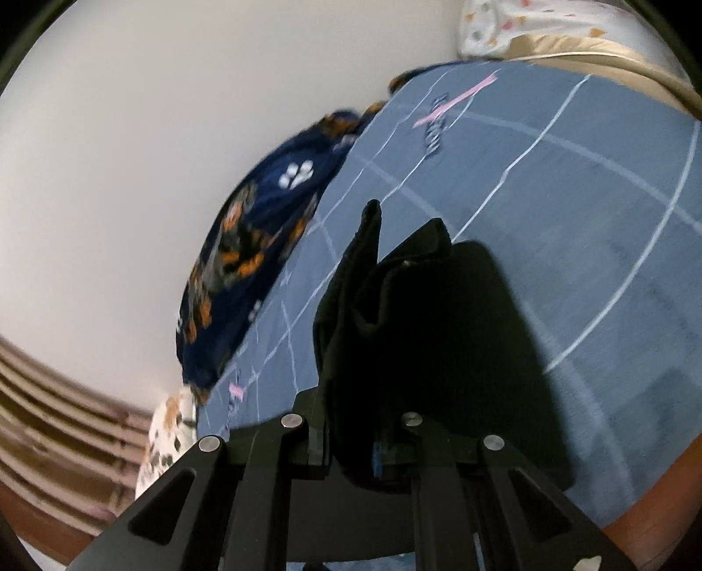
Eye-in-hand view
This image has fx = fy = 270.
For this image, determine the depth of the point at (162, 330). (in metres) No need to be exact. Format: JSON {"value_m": 0.75}
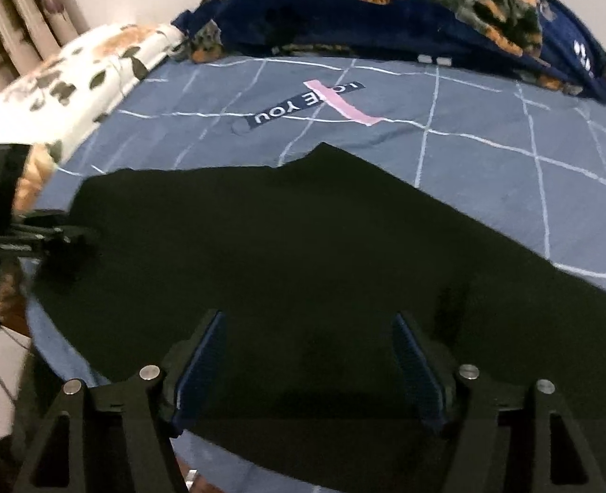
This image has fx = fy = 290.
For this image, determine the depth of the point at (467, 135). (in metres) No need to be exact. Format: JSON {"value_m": 0.24}
